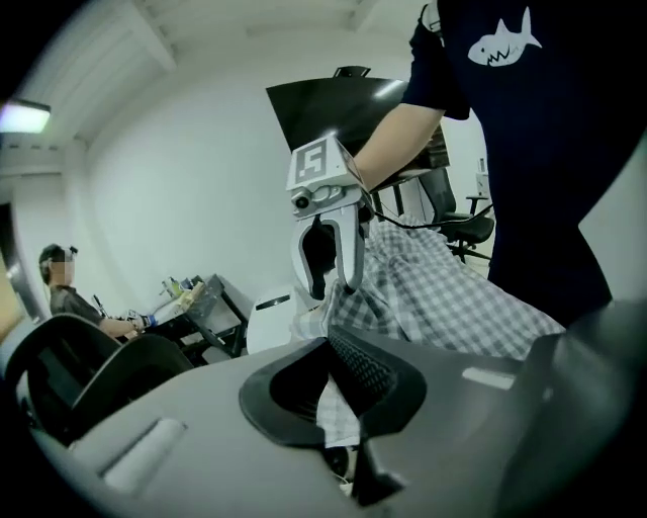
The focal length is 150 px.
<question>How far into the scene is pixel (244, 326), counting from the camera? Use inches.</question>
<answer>The depth is 47.5 in.</answer>
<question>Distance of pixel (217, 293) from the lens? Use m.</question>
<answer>1.024 m, roughly.</answer>
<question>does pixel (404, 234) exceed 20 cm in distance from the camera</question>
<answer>yes</answer>
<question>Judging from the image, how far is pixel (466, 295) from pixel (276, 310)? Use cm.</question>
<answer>Roughly 107.1 cm in a straight line.</answer>
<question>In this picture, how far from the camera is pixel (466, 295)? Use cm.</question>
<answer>Maybe 16.8 cm.</answer>
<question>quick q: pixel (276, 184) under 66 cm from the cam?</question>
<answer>no</answer>
